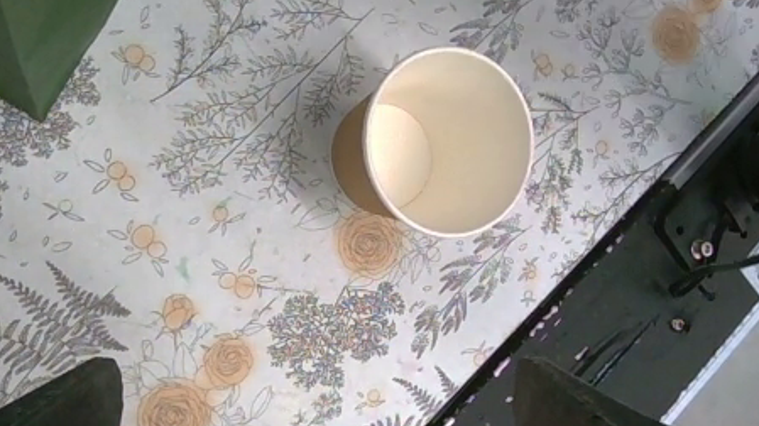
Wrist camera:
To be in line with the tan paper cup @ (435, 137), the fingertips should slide 0.063 meters right.
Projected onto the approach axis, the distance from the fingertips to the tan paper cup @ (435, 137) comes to 0.255 meters.
